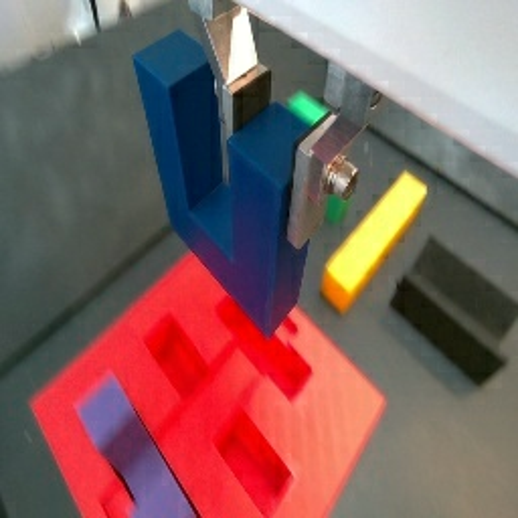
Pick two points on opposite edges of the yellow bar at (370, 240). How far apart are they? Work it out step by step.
Actual size ≈ 20.4 cm
Edge pixels: (328, 298), (415, 178)
Size in pixels = √((415 - 328)² + (298 - 178)²) = 148 px
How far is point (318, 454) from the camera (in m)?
0.269
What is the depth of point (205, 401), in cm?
29.5
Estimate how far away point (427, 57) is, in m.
0.062
